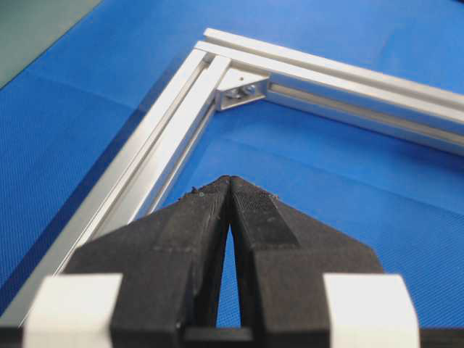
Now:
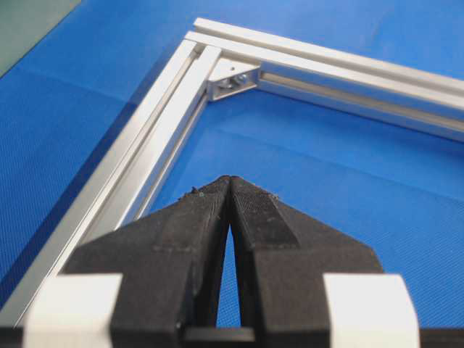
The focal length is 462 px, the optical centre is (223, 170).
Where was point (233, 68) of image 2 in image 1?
[241, 78]
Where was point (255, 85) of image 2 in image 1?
[263, 96]
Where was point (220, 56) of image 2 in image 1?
[229, 66]
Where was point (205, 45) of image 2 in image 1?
[215, 55]
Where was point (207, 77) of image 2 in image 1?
[216, 87]
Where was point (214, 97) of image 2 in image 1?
[222, 107]
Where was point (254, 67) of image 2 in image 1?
[262, 77]
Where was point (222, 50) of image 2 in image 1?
[232, 60]
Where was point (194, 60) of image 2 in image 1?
[203, 69]
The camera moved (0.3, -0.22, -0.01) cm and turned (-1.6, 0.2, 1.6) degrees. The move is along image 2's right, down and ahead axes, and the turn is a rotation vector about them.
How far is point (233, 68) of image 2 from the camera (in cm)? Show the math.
In image 1: (241, 78)
Lens distortion: small
Corrected for the turn = (241, 78) rotated by (1.6, -0.2, -1.6) degrees = (237, 64)
Parallax in x = 237 - 233 = 4 px, too small to triangulate
Estimated depth ~ 31.8 cm
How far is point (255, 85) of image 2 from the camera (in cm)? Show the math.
In image 1: (263, 96)
Lens distortion: small
Corrected for the turn = (263, 96) rotated by (1.6, -0.2, -1.6) degrees = (259, 82)
Parallax in x = 259 - 255 = 4 px, too small to triangulate
Estimated depth ~ 33.1 cm
